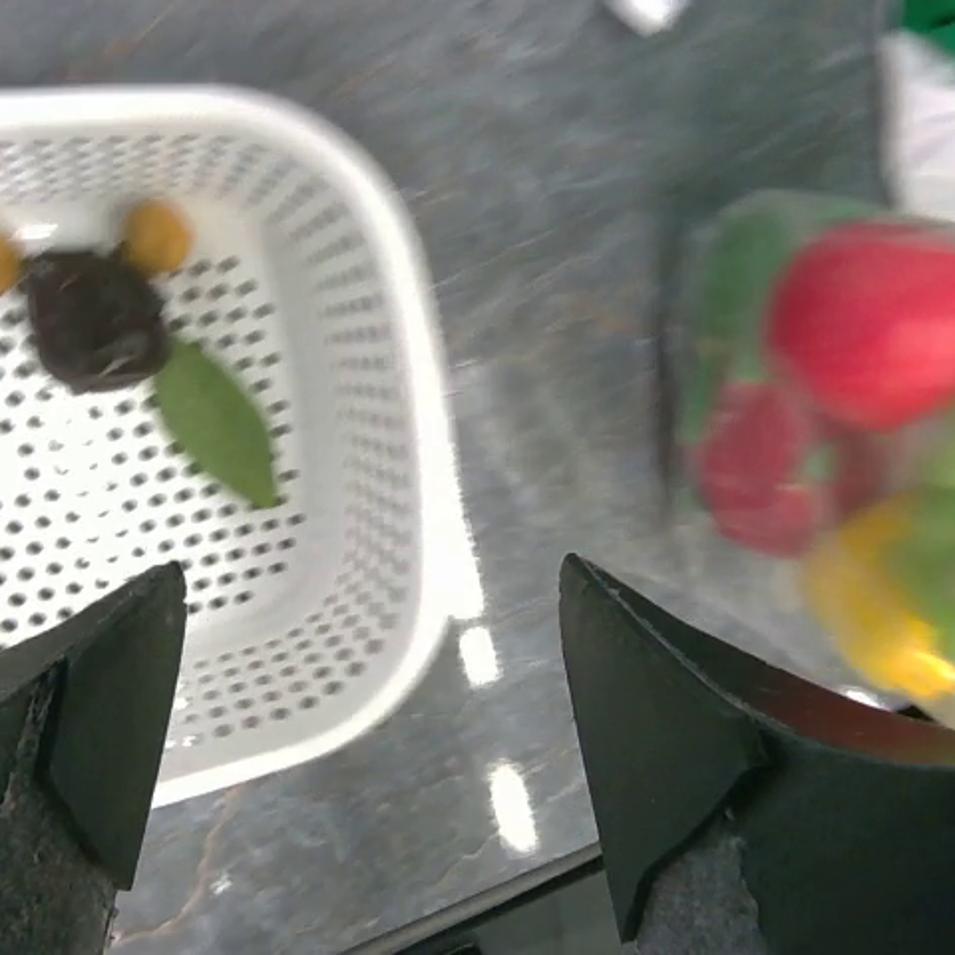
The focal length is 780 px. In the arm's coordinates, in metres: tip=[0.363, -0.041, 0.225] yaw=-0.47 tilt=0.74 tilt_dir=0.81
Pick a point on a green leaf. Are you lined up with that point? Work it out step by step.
Green leaf: pixel (211, 416)
Going straight down, the gripper lands at: (257, 444)
Gap right in the picture: about -0.019 m
Gap up in the picture: about 0.014 m
Picture right, in the arm's axes = (cos(yaw), sin(yaw)) = (cos(-0.47), sin(-0.47)) = (0.892, -0.453)
Picture up, in the arm's axes = (-sin(yaw), cos(yaw)) = (0.453, 0.892)
Move = gap right * picture right + gap up * picture up = -0.019 * (0.892, -0.453) + 0.014 * (0.453, 0.892) = (-0.011, 0.021) m
Goal = tip + move = (0.363, -0.041) + (-0.011, 0.021) = (0.352, -0.020) m
Length of the move = sqrt((-0.011)^2 + 0.021^2) = 0.024 m
Lined up (within 0.02 m)? 0.024 >= 0.02, so no
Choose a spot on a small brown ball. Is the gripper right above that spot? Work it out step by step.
Small brown ball: pixel (158, 229)
Going straight down, the gripper lands at: (257, 444)
Gap right in the picture: about -0.038 m
Gap up in the picture: about 0.088 m
Picture right, in the arm's axes = (cos(yaw), sin(yaw)) = (cos(-0.47), sin(-0.47)) = (0.892, -0.453)
Picture up, in the arm's axes = (-sin(yaw), cos(yaw)) = (0.453, 0.892)
Move = gap right * picture right + gap up * picture up = -0.038 * (0.892, -0.453) + 0.088 * (0.453, 0.892) = (0.006, 0.096) m
Goal = tip + move = (0.363, -0.041) + (0.006, 0.096) = (0.369, 0.055) m
Length of the move = sqrt(0.006^2 + 0.096^2) = 0.096 m
Lined up (within 0.02 m)? 0.096 >= 0.02, so no
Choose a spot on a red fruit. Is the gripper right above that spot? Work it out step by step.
Red fruit: pixel (882, 327)
Going straight down, the gripper lands at: (257, 444)
Gap right in the picture: about 0.201 m
Gap up in the picture: about 0.050 m
Picture right, in the arm's axes = (cos(yaw), sin(yaw)) = (cos(-0.47), sin(-0.47)) = (0.892, -0.453)
Picture up, in the arm's axes = (-sin(yaw), cos(yaw)) = (0.453, 0.892)
Move = gap right * picture right + gap up * picture up = 0.201 * (0.892, -0.453) + 0.050 * (0.453, 0.892) = (0.202, -0.046) m
Goal = tip + move = (0.363, -0.041) + (0.202, -0.046) = (0.565, -0.087) m
Length of the move = sqrt(0.202^2 + (-0.046)^2) = 0.207 m
Lined up (within 0.02 m)? 0.207 >= 0.02, so no
